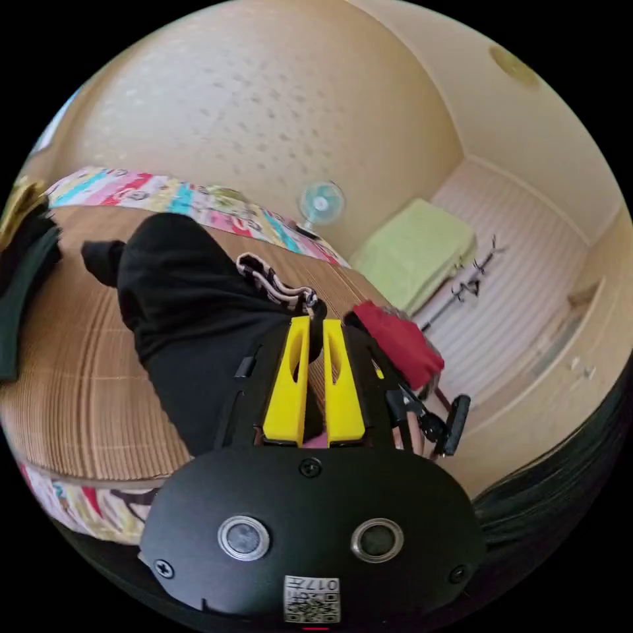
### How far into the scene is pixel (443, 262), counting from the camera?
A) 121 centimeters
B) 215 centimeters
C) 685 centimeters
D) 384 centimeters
B)

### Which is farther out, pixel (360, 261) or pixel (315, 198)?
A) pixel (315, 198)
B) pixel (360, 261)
B)

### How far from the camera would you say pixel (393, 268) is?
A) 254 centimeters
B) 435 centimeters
A)

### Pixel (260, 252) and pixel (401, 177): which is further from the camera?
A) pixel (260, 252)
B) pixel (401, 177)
B)

